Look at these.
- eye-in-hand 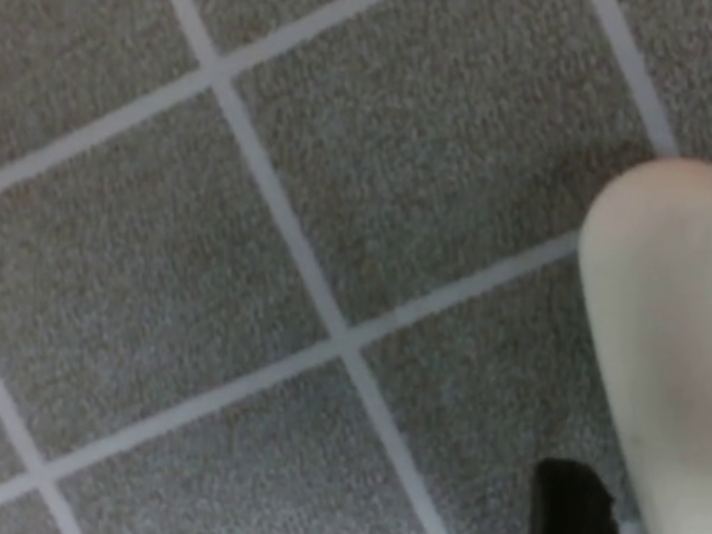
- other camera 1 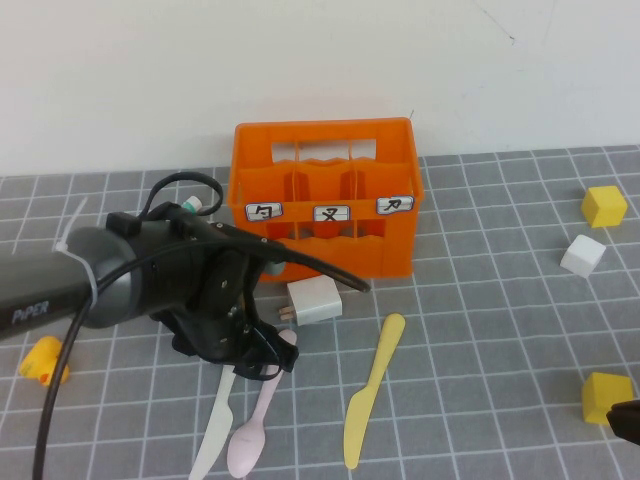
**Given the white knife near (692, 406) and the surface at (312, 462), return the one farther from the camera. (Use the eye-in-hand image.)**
the surface at (312, 462)

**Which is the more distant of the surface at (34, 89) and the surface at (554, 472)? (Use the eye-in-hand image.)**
the surface at (34, 89)

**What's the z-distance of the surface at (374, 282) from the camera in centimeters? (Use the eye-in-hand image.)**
about 13.0 cm

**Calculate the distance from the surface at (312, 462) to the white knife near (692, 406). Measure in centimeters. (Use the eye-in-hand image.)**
about 5.4 cm

